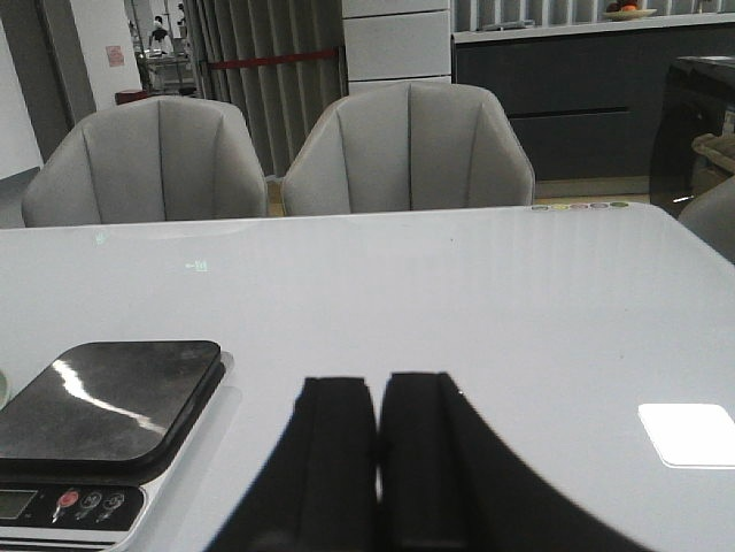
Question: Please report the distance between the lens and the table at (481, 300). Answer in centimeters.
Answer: It's 59.1 cm away.

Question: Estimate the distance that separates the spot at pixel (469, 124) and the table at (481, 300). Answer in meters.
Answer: Around 0.596 m.

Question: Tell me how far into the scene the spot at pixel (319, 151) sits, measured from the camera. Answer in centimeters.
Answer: Roughly 112.2 cm from the viewpoint.

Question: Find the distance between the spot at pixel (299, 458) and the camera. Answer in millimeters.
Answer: Roughly 90 mm.

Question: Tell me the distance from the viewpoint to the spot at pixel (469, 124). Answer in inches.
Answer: 43.1 in or so.

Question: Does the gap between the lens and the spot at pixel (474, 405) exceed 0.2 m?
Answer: Yes

